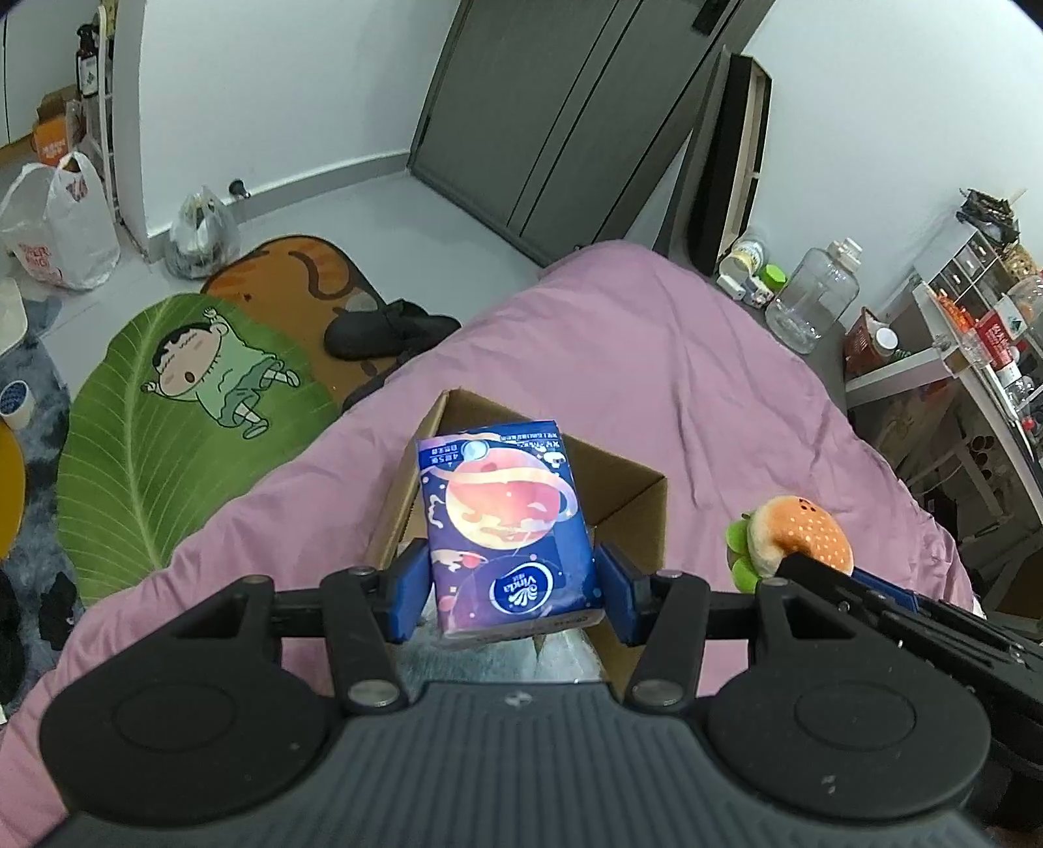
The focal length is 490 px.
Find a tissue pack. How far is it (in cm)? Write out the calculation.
Position in the image: (509, 532)
Endpoints: (429, 550), (587, 525)
Apparent span = √((587 - 429)² + (550 - 525)²) = 160 px
Real span ≈ 4.9 cm
Distance = focal length × real span / apparent span = 490 × 4.9 / 160 = 15.0 cm
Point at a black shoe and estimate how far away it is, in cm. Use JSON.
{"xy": [385, 330], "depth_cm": 94.9}
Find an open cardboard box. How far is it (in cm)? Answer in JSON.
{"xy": [643, 516], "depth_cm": 30.8}
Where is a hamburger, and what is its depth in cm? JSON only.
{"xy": [793, 539], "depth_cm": 16.5}
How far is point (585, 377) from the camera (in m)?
0.468
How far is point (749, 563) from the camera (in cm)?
17.7
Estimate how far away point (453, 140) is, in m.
1.326
